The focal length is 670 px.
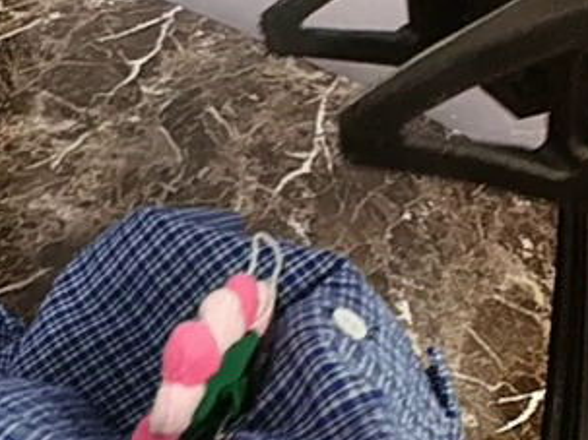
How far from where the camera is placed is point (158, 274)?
266mm

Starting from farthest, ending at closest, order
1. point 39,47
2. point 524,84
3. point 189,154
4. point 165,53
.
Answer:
point 165,53, point 39,47, point 189,154, point 524,84

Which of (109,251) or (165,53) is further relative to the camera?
(165,53)

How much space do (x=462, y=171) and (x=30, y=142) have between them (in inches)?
13.87

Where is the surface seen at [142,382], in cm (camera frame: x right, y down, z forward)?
(-6.1, 6.6, 26.0)

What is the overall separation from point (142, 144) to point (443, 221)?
23.4 centimetres

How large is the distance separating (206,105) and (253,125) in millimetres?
41

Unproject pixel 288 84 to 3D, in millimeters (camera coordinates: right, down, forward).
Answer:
(-5, -121, 586)

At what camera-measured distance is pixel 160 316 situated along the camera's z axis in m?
0.263

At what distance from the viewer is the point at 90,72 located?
514mm

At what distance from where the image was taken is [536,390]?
41.0 centimetres

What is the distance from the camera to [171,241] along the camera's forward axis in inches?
10.51

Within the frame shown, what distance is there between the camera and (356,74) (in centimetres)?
65.3

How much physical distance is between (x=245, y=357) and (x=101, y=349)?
0.098m

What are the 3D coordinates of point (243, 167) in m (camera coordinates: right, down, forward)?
(-0.036, -0.038, 0.481)

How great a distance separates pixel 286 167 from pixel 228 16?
28.9cm

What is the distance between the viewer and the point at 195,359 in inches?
7.04

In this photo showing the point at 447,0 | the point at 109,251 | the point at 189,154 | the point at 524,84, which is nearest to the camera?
the point at 524,84

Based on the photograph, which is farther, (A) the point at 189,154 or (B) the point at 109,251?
(A) the point at 189,154

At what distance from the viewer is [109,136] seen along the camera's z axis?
464 millimetres

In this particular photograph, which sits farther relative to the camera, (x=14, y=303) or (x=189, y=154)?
(x=189, y=154)

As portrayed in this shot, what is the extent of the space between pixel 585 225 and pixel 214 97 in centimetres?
34.9

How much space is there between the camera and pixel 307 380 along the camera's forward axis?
18.2cm
